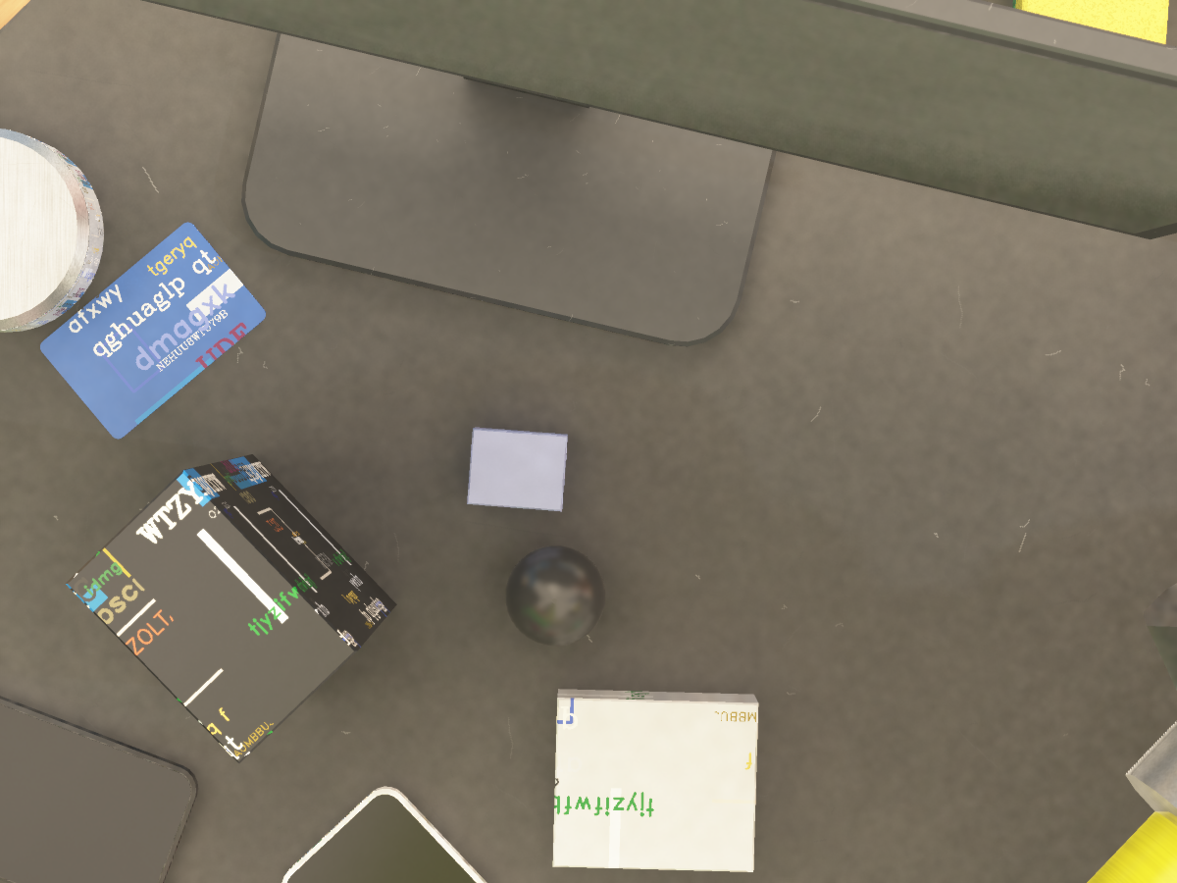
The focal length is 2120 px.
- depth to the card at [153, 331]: 0.921 metres
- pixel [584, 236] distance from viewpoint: 0.910 metres
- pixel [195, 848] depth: 0.929 metres
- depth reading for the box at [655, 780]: 0.901 metres
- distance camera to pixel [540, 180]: 0.910 metres
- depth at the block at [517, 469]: 0.902 metres
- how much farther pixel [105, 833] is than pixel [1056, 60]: 0.399 metres
